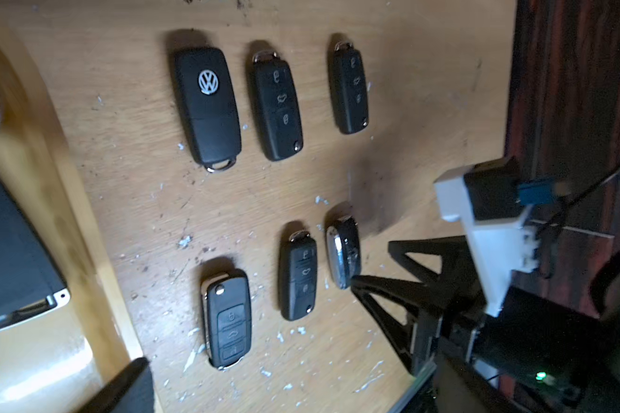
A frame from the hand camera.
1. Suppose a robot drags the car key at pixel x=209, y=111 a little to the left. Relative to the image, is that toward the centre or away from the centre?
1) away from the centre
2) toward the centre
1
2. Which edge of the car key at pixel x=209, y=111, right or left as the camera sees it, should a person grab to hold it at the end nearest the gripper?
1) right
2) left
1
